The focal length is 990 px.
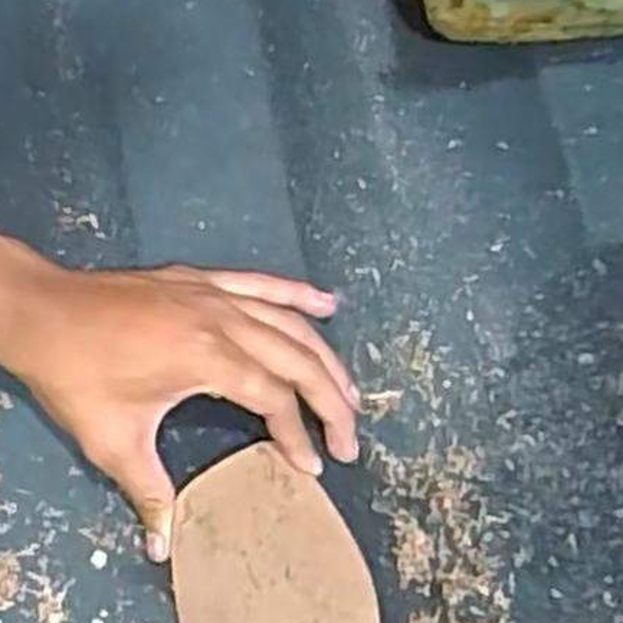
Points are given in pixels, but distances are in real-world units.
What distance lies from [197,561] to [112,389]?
8.8 cm

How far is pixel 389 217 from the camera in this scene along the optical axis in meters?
0.534

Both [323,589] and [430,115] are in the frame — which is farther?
[430,115]

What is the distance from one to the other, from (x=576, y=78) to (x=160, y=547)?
0.318 metres

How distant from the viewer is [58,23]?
52.1 cm

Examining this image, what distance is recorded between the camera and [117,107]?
509 mm

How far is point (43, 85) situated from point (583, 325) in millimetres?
300

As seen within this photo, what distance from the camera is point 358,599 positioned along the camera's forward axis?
442 millimetres

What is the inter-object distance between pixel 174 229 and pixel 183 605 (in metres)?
0.182

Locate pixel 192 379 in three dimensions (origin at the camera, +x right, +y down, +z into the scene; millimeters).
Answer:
(-52, 29, 420)

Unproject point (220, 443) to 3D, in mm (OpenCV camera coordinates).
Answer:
(-44, 63, 467)

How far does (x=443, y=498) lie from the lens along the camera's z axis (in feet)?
1.628

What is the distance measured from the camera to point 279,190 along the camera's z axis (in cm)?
50.5

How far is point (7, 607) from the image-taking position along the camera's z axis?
1.421ft

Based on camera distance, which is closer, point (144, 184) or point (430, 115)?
point (144, 184)

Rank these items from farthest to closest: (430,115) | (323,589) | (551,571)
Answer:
(430,115) > (551,571) > (323,589)

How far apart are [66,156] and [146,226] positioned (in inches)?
2.28

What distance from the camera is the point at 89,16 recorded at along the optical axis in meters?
0.522

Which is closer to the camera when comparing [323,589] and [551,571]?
[323,589]

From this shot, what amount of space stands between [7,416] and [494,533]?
0.795 ft

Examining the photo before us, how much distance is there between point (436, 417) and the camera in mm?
506

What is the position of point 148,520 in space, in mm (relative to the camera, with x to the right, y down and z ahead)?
(-74, 95, 444)

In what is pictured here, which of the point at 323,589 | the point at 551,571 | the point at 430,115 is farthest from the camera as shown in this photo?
the point at 430,115
